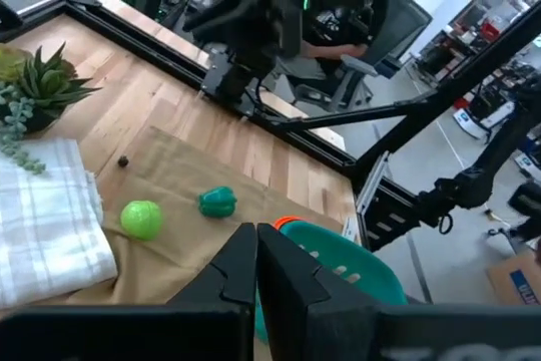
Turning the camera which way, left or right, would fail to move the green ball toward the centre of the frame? right
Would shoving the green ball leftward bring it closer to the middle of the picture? no
